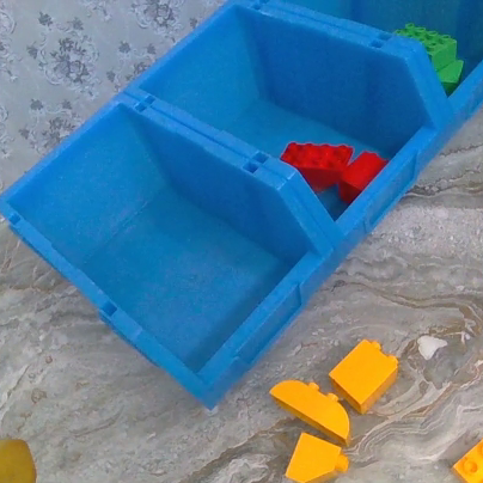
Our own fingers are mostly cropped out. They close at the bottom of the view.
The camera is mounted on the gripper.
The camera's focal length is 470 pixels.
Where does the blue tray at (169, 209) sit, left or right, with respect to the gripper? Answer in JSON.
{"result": "left"}
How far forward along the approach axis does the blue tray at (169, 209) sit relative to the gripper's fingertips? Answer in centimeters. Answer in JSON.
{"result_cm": 40.5}
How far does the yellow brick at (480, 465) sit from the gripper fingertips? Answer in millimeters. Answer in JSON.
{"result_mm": 264}
